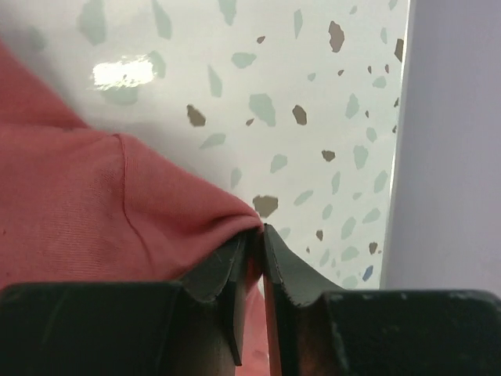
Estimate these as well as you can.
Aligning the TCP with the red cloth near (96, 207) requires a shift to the left.
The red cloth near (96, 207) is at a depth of 12 centimeters.
